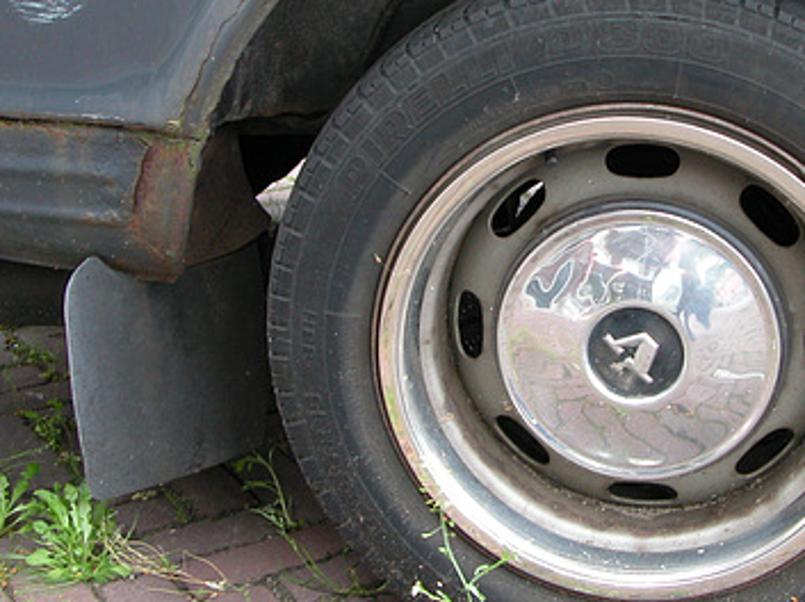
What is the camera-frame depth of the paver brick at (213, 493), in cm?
251.0
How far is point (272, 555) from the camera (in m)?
2.273
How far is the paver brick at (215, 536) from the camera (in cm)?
235.7
